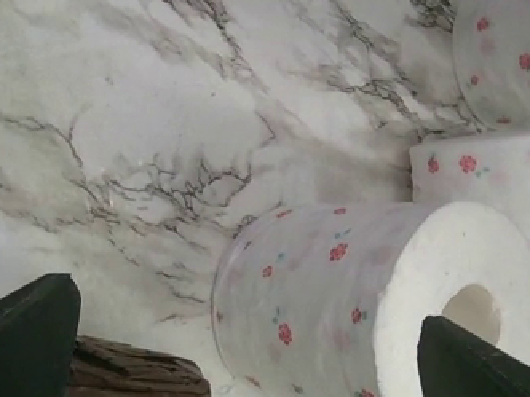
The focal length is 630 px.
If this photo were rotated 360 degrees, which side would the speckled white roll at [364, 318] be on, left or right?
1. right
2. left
1
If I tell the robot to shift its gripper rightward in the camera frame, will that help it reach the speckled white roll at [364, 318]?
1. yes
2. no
1
